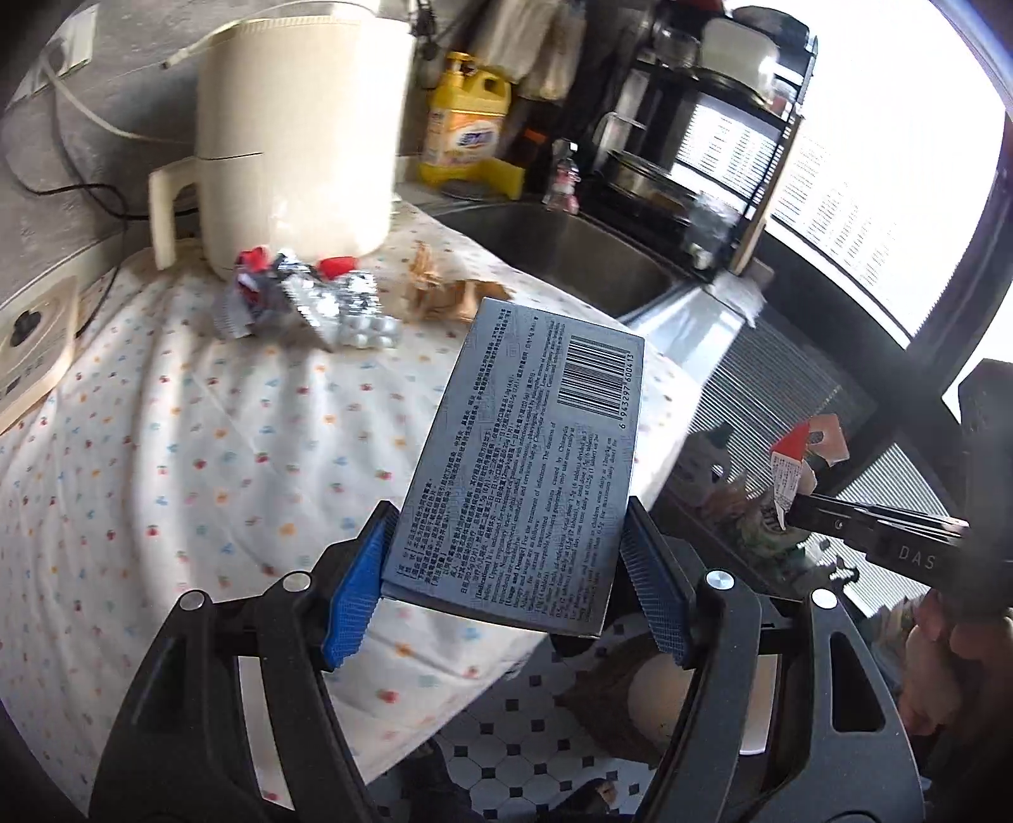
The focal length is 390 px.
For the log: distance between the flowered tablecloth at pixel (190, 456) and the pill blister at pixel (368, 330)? The distance is about 155 millimetres.
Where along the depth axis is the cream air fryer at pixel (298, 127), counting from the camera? About 216 millimetres.
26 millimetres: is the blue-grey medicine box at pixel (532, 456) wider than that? Yes
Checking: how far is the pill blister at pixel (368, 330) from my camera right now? The camera is 266 millimetres from the pill blister at pixel (368, 330).
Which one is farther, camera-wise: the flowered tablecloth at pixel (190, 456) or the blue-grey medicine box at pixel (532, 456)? The flowered tablecloth is deeper.
